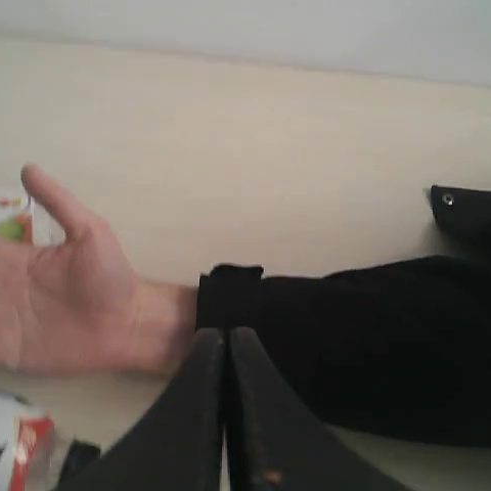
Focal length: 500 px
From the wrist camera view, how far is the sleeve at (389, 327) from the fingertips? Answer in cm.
24.0
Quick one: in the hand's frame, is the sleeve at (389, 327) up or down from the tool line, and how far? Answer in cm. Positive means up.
-10.5
